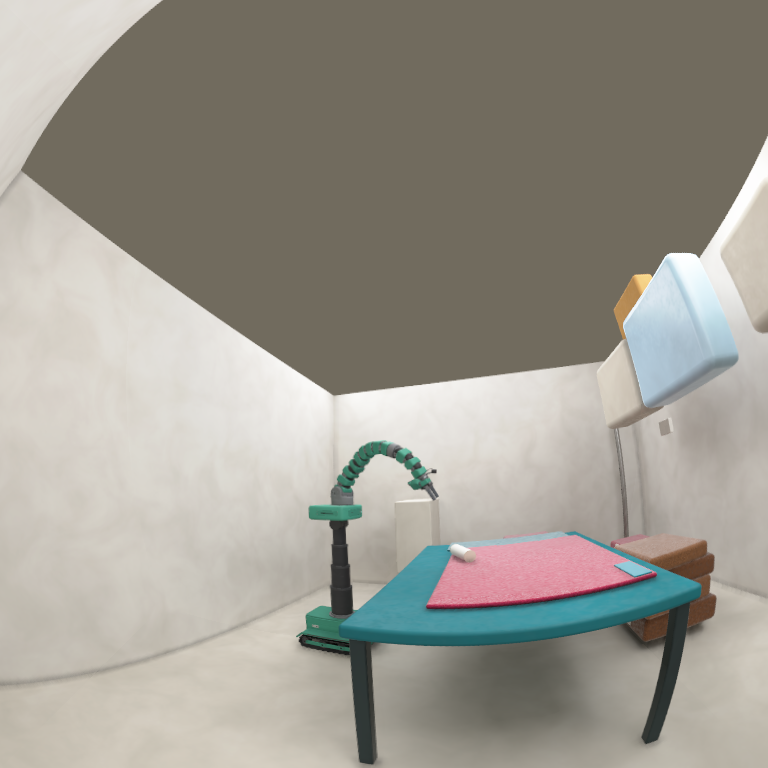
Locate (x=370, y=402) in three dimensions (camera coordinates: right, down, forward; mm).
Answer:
(-177, 242, 4292)

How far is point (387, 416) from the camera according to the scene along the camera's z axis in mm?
4164

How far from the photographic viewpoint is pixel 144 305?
5.533 ft

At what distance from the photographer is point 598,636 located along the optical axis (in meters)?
1.370

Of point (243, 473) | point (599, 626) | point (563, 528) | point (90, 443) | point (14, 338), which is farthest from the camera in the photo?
point (563, 528)

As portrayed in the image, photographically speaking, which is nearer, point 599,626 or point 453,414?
point 599,626

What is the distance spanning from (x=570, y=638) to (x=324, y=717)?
1.618 m

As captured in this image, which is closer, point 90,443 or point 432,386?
point 90,443

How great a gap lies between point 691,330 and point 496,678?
7.023 feet

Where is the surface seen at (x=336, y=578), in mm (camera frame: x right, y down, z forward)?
(-332, 1361, 2005)

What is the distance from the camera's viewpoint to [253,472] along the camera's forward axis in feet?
8.582

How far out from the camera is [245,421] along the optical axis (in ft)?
8.607

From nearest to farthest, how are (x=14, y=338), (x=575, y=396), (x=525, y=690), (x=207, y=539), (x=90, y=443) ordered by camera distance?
(x=14, y=338)
(x=525, y=690)
(x=90, y=443)
(x=207, y=539)
(x=575, y=396)

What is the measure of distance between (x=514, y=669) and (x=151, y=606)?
2.188 meters

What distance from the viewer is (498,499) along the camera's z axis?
3.454 meters

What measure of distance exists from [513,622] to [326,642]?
1.649m

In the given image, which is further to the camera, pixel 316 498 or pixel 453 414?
pixel 453 414

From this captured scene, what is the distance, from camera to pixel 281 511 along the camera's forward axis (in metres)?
2.902

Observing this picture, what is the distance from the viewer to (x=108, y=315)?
141.3 centimetres

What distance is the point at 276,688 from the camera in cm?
116.9

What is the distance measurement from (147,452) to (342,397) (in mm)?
2963

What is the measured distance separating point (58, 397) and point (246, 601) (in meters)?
2.081

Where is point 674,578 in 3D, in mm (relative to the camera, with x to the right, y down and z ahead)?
(996, 667, 664)
